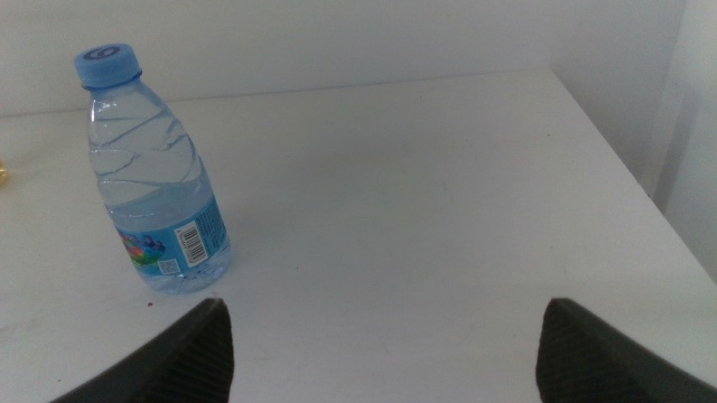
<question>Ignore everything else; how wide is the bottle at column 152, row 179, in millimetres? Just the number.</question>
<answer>60</answer>
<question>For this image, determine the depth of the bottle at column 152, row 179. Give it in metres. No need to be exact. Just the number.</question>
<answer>0.30</answer>
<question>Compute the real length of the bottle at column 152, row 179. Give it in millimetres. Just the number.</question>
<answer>164</answer>
